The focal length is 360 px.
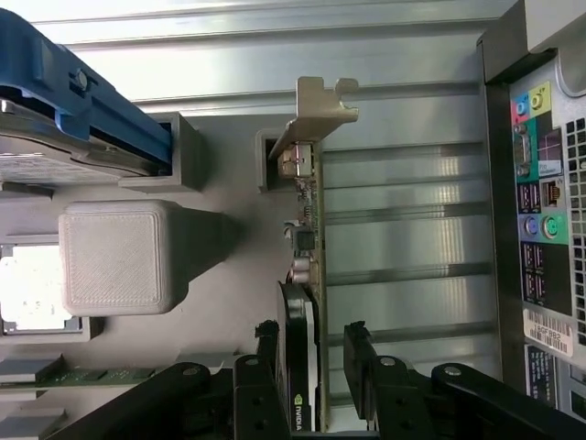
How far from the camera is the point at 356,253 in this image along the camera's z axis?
23.5cm

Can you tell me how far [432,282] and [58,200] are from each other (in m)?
0.244

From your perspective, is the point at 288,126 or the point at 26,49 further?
the point at 288,126

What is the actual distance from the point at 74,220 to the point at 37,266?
0.519 ft

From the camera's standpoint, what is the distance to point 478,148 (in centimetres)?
23.3

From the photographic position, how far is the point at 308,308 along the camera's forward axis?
0.152m

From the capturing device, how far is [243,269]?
228 mm

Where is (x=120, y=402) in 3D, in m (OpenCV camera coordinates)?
(-0.041, 0.043, 0.086)

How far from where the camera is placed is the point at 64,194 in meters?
0.222

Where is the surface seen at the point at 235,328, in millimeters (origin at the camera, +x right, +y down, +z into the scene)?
(-36, 66, 229)

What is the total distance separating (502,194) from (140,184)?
207 millimetres

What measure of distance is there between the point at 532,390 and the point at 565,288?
78mm

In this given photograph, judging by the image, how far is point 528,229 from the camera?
0.207 meters

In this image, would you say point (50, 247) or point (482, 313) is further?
point (482, 313)

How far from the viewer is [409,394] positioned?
8.7cm

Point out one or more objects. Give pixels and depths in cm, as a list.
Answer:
- gpu [309, 220]: 16.3 cm

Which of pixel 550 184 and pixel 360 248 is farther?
pixel 360 248

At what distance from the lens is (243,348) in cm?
22.8
